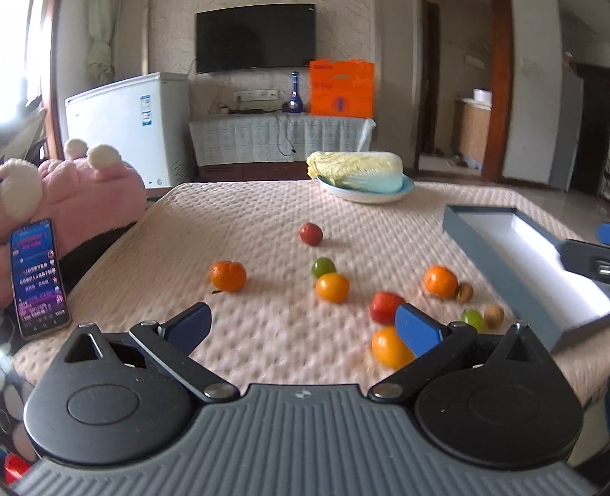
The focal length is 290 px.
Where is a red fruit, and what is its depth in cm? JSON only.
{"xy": [311, 234], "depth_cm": 38.8}
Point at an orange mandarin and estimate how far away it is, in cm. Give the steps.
Position in the image: (228, 276)
Edge pixels: (208, 274), (246, 279)
Size in the image = sqrt((246 - 208)**2 + (279 - 274)**2) = 38 px
Actual size ~ 4.2 cm
Depth = focal length * actual size / size in the image = 290 * 4.2 / 38 = 32.1 cm
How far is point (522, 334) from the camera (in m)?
0.072
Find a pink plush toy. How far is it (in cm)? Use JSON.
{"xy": [76, 191], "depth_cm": 32.6}
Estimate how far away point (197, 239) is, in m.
0.406
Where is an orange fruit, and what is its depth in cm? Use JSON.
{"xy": [389, 346], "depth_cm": 21.1}
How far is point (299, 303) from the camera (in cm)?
29.3
